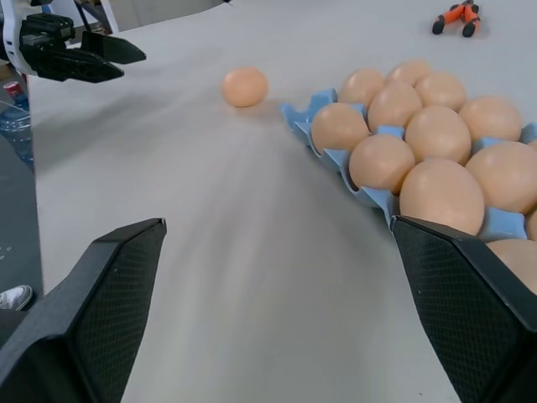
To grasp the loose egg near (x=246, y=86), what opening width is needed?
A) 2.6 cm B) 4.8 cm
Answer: B) 4.8 cm
